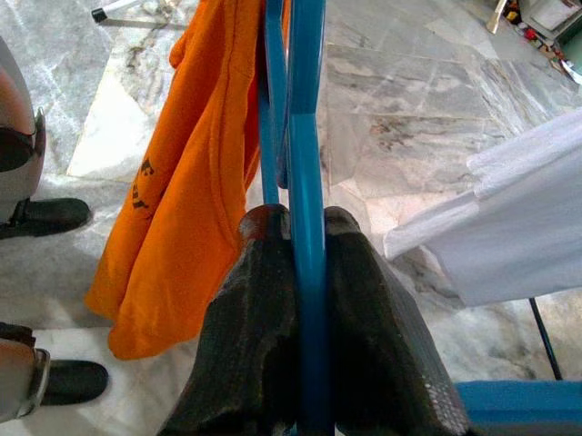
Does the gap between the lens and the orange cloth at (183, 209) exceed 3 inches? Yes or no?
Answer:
Yes.
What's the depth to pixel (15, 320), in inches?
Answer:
~23.9 inches.
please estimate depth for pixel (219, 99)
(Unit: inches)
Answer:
~6.3 inches.
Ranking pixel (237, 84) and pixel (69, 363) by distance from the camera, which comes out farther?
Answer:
Pixel (69, 363).
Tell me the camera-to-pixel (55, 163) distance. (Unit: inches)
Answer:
~29.2 inches.
